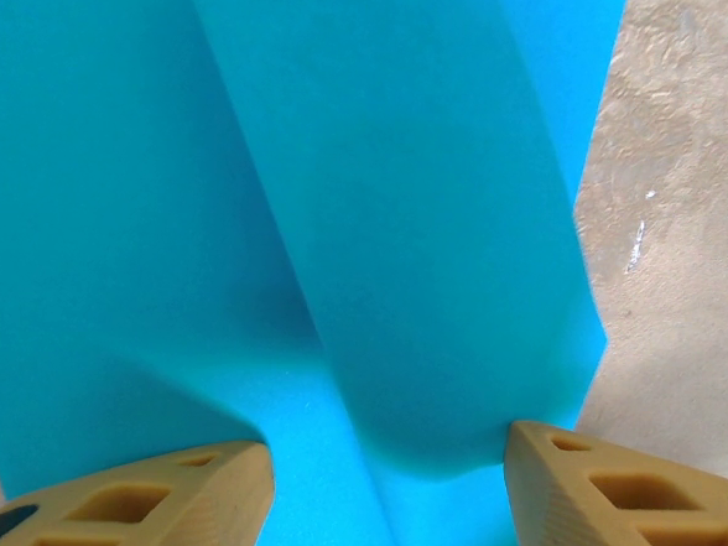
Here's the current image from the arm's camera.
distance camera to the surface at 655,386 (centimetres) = 11.1
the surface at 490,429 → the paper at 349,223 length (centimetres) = 5.4
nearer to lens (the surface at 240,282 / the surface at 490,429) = surface at 240,282
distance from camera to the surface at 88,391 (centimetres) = 7.5
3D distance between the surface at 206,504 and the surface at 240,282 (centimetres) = 3.3
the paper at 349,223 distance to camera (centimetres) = 7.6
